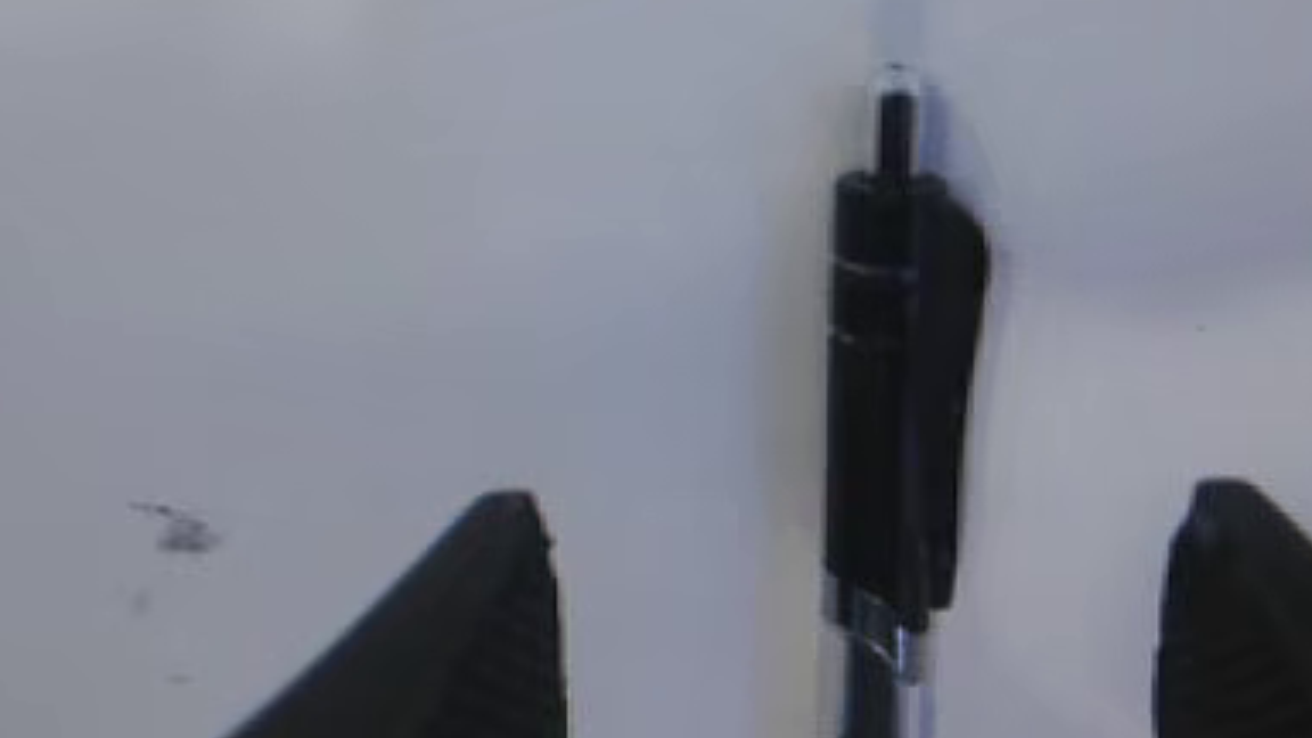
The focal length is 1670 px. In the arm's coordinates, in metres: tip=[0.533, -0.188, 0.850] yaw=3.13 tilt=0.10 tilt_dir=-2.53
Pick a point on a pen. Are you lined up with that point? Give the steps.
Pen: at (893, 421)
Spot straight below the gripper: (801, 238)
Gap right in the picture ≈ 0.008 m
Gap up in the picture ≈ -0.016 m
Picture right, in the arm's axes = (cos(yaw), sin(yaw)) = (cos(3.13), sin(3.13)) = (-1.000, 0.012)
Picture up, in the arm's axes = (-sin(yaw), cos(yaw)) = (-0.012, -1.000)
Move = gap right × picture right + gap up × picture up = 0.008 × (-1.000, 0.012) + (-0.016) × (-0.012, -1.000) = (-0.008, 0.016) m
Target = tip + move = (0.533, -0.188) + (-0.008, 0.016) = (0.525, -0.172) m
Distance to move = √((-0.008)² + 0.016²) = 0.018 m
Lined up (within 0.02 m)? 0.018 < 0.02, so yes
